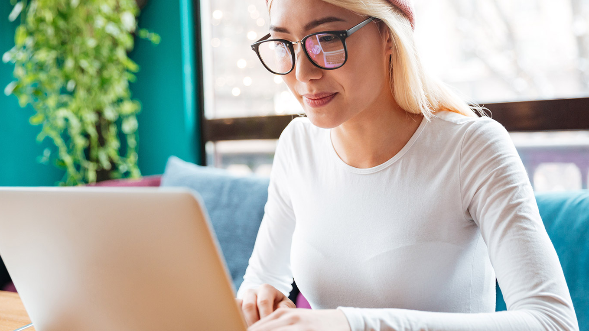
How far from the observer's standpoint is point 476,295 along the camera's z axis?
37.8 inches

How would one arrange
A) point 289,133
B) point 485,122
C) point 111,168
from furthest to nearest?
point 111,168, point 289,133, point 485,122

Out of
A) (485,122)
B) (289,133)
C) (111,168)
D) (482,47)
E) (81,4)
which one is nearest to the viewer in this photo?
(485,122)

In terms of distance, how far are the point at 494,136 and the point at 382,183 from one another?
0.73 ft

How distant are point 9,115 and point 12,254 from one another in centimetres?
249

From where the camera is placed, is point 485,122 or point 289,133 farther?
point 289,133

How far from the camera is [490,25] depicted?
1.93m

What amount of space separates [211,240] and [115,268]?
158 millimetres

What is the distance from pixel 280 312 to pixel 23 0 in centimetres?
289

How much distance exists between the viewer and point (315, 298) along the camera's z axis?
1053mm

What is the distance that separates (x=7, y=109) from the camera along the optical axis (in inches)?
111

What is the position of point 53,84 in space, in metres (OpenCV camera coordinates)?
(-1.24, -0.42, 2.58)

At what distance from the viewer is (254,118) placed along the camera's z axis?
2.53 m

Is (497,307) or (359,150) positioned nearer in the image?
(359,150)

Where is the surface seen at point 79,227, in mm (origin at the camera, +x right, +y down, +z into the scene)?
(-245, 71, 573)

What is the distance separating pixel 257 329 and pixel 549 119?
1525 mm

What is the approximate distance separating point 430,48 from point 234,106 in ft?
3.64

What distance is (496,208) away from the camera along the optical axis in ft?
2.69

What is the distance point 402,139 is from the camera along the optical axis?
1.01 metres

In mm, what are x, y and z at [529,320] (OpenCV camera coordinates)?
(321, 212, 692)

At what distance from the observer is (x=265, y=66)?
1.05 m

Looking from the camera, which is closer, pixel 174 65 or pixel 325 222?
pixel 325 222

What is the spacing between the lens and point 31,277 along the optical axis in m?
0.68
